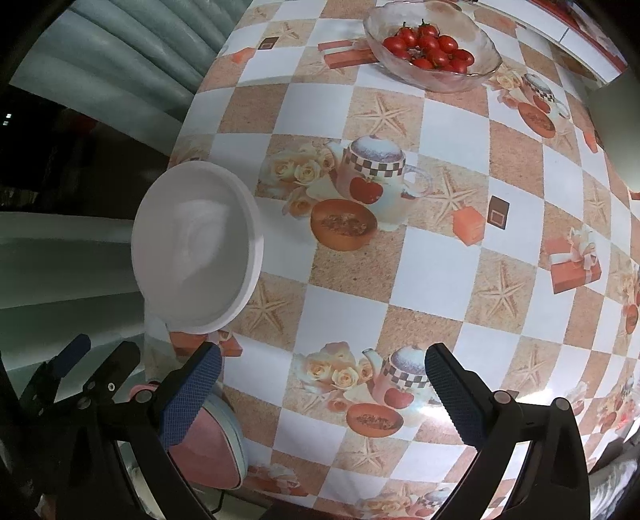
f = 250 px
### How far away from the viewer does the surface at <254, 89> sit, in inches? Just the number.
8.7

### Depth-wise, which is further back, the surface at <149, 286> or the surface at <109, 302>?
surface at <109, 302>

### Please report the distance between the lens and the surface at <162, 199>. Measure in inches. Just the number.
7.9

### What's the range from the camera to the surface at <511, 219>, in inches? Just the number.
6.8

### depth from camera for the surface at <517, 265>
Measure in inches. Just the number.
6.8

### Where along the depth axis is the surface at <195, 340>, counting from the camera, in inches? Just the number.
9.8

